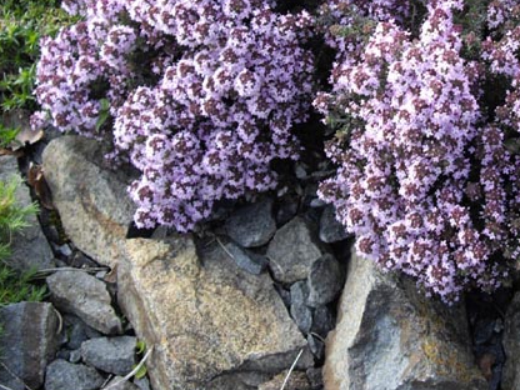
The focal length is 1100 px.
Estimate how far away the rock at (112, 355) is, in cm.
84.0
